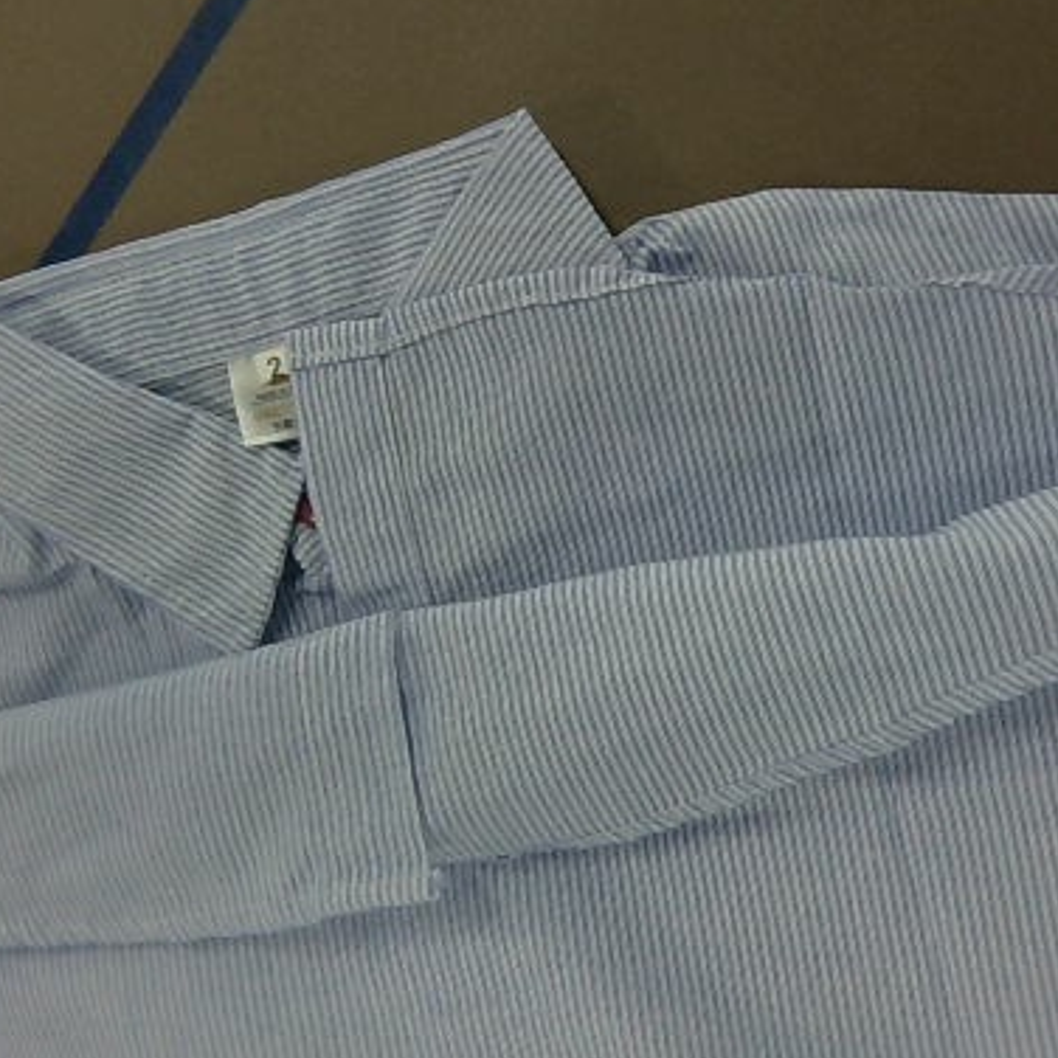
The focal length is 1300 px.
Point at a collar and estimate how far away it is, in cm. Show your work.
Location: (133, 476)
Endpoints: (47, 531), (413, 153)
Span in pixels = √((413 - 47)² + (531 - 153)²) = 526 px
Actual span ≈ 13.8 cm
Distance = focal length × actual span / span in pixels = 1300 × 13.8 / 526 = 34.1 cm
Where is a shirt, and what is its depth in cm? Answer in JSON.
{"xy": [808, 761], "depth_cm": 28.9}
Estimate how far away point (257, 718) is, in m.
0.328
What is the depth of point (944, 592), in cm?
27.4
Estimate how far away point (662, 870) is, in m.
0.318
